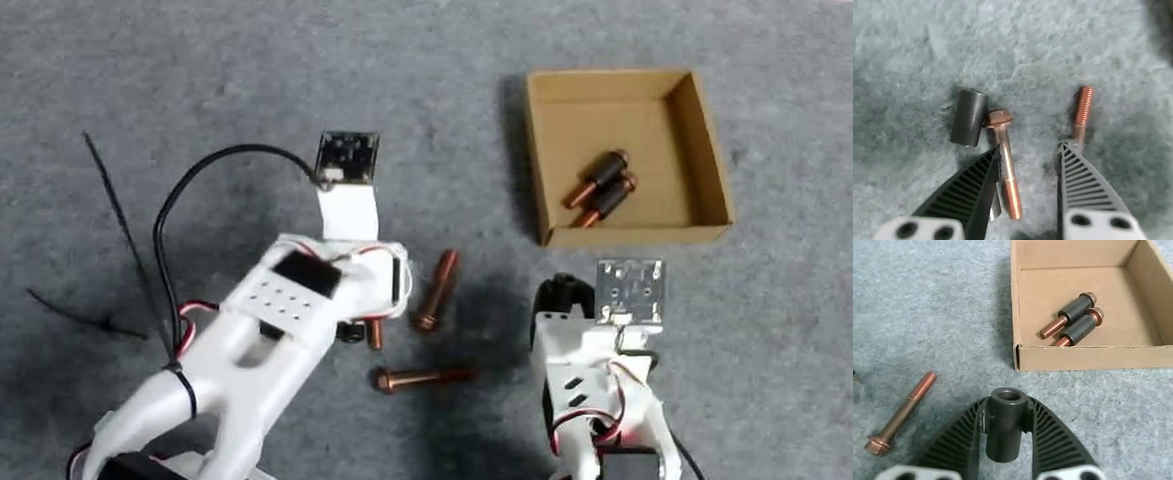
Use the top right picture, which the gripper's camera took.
For the spot at pixel (1084, 108) and the spot at pixel (986, 202), whose distance to the camera is larger?
The spot at pixel (1084, 108).
what is distance of the spot at pixel (1044, 76) to the camera
Give it in centimetres. No need to be exact.
15 cm.
What distance is the loose black sleeve at (968, 117) from the camera at in centimetres? No need to be exact.
14 cm.
Give me the depth of the copper bolt at (1005, 165). Give it in centimetres. No need to be exact.
14 cm.
Find the depth of the spot at pixel (868, 17). Give it in centimetres. No need to be exact.
14 cm.
